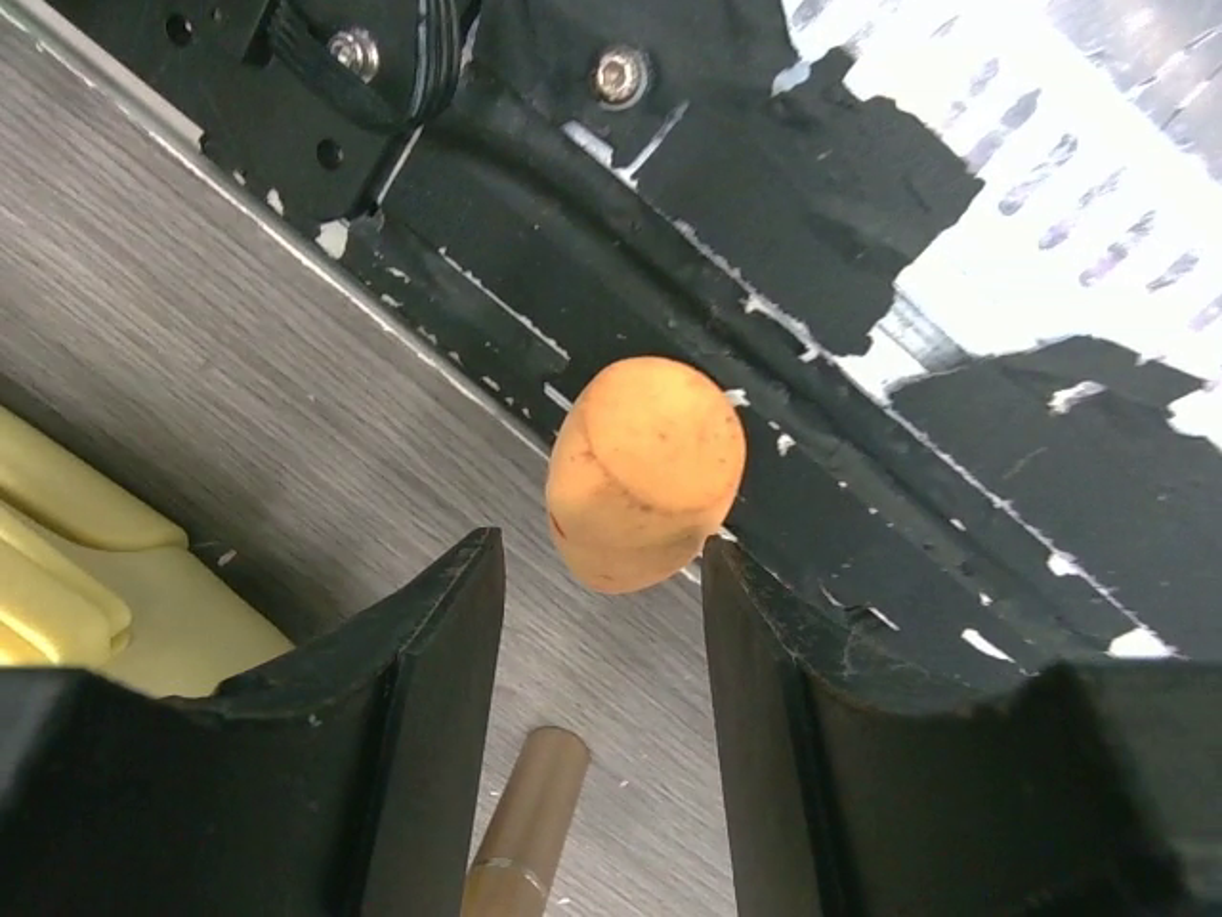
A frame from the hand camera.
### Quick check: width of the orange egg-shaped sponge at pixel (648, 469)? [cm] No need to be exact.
About 4 cm.

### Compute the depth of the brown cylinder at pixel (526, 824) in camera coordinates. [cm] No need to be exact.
About 20 cm.

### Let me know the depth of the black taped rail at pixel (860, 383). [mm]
About 165 mm.

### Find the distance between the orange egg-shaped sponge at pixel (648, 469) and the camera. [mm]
About 144 mm.

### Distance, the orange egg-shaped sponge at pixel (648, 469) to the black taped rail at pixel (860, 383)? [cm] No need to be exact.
About 6 cm.

